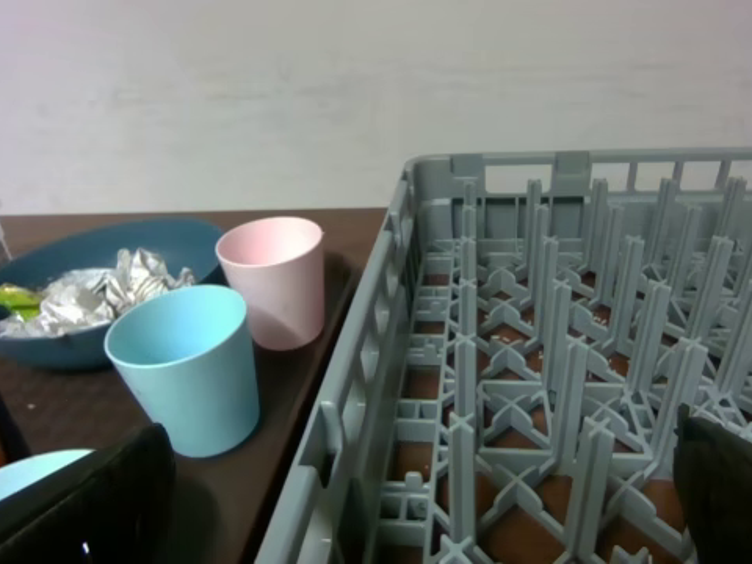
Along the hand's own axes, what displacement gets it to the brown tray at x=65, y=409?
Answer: 24.1 centimeters left, 15.4 centimeters down, 20.5 centimeters forward
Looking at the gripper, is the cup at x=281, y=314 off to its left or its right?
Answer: left
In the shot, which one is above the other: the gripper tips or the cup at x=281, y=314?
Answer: the cup at x=281, y=314
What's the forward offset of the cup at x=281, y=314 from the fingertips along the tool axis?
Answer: 24.7 centimeters
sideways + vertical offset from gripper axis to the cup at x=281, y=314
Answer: 9.6 centimeters left, 10.2 centimeters down
